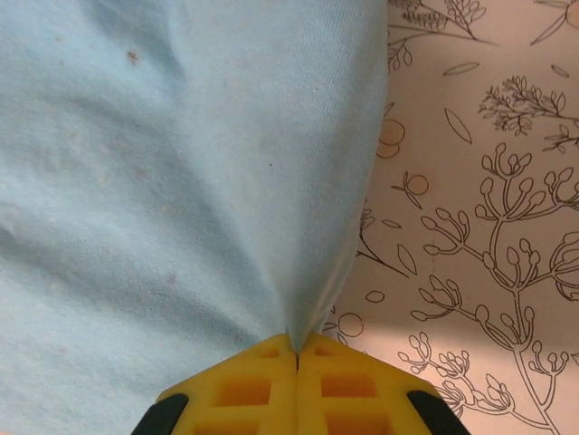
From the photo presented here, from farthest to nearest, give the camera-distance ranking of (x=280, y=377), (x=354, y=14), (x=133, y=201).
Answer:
(x=133, y=201) → (x=354, y=14) → (x=280, y=377)

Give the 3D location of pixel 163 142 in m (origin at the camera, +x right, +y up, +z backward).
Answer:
(-0.047, 0.027, -0.129)

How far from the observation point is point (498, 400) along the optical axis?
0.115 m

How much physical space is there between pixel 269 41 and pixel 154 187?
6.5 centimetres

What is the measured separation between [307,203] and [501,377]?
0.281 ft

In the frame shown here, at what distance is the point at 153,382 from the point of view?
13.4 centimetres

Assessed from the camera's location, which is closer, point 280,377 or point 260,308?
point 280,377

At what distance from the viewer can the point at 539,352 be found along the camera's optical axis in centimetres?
11.1

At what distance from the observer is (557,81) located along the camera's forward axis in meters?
0.108

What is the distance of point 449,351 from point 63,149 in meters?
0.158

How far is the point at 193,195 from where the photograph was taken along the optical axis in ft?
0.420

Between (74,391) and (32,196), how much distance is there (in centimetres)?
8.0

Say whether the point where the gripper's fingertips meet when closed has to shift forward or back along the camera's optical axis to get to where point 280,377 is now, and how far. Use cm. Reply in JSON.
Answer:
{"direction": "back", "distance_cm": 2.5}

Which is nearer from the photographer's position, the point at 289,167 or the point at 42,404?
the point at 289,167

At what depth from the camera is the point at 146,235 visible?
0.428ft

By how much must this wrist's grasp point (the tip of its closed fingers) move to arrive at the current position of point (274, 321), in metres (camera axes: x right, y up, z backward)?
(-0.007, 0.000, -0.028)

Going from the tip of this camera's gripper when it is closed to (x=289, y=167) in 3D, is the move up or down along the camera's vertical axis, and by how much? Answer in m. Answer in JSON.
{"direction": "up", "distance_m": 0.052}

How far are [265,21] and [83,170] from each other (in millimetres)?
87

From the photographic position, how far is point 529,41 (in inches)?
4.33

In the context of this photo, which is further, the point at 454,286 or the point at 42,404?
the point at 42,404

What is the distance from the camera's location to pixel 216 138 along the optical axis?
0.125 m

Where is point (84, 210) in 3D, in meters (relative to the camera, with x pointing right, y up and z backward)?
(-0.080, 0.002, -0.134)

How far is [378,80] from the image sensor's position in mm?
113

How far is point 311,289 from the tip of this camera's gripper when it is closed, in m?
0.020

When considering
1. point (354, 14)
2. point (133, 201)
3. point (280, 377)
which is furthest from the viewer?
point (133, 201)

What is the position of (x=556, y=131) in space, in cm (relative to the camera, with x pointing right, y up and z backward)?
(8.2, 2.7, -10.9)

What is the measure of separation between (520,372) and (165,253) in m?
0.127
